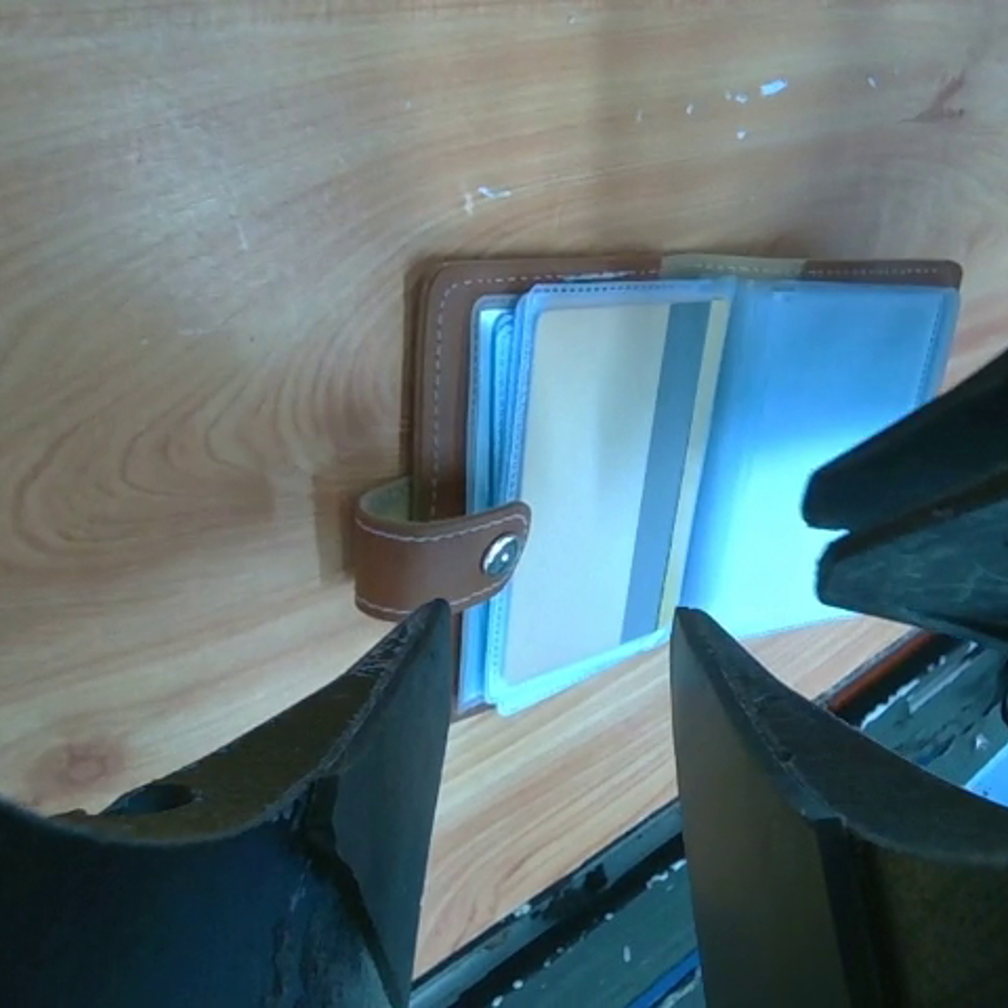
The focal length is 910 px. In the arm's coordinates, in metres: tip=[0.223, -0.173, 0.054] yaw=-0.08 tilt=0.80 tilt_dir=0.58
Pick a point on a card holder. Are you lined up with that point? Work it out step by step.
Card holder: pixel (635, 383)
Going straight down, the gripper lands at: (462, 552)
Gap right in the image ~ 0.050 m
Gap up in the image ~ 0.022 m
Image right, in the arm's axes = (cos(yaw), sin(yaw)) = (cos(-0.08), sin(-0.08)) = (0.997, -0.080)
Image up, in the arm's axes = (-sin(yaw), cos(yaw)) = (0.080, 0.997)
Move = gap right * image right + gap up * image up = 0.050 * (0.997, -0.080) + 0.022 * (0.080, 0.997) = (0.052, 0.018) m
New position = tip + move = (0.223, -0.173) + (0.052, 0.018) = (0.275, -0.155) m
Distance to move = sqrt(0.052**2 + 0.018**2) = 0.055 m
Lined up (within 0.02 m)? 0.055 >= 0.02, so no
